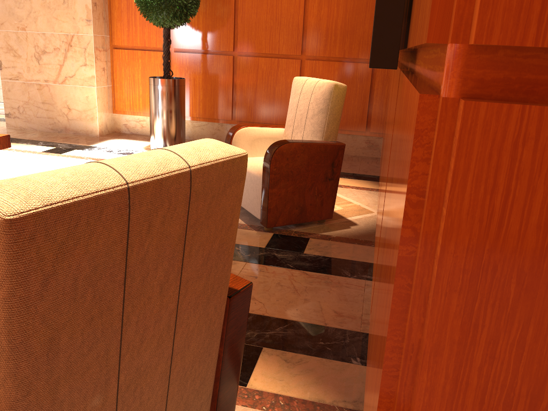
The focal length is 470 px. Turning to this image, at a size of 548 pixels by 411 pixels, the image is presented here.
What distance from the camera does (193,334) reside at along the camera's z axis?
1060 mm

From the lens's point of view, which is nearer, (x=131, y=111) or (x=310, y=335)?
(x=310, y=335)

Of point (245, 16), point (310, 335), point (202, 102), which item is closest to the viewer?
point (310, 335)

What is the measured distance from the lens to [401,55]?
202cm

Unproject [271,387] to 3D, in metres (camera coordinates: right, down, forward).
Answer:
(-0.01, 0.71, 1.69)

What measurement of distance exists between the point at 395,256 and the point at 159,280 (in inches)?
19.0

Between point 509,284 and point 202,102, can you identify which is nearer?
point 509,284

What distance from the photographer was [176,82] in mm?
5057

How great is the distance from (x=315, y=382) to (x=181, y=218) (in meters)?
1.11

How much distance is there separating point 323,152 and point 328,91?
41 cm

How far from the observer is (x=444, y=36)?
467 mm

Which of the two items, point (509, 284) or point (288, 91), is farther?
point (288, 91)

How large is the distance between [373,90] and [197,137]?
2212 mm

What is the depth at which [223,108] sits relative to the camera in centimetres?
572

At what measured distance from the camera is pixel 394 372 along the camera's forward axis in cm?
58

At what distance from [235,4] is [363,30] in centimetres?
147

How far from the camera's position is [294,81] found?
11.6ft

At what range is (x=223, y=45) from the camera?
5513mm

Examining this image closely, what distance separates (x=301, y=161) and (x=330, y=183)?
0.30m

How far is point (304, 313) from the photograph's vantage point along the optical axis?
2167 millimetres

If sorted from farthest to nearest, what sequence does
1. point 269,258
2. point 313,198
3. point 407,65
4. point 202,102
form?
1. point 202,102
2. point 313,198
3. point 269,258
4. point 407,65

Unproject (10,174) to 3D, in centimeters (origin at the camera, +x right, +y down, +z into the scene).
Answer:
(-226, -10, 407)

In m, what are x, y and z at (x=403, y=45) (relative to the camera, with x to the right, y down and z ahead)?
(0.32, -0.35, 1.17)
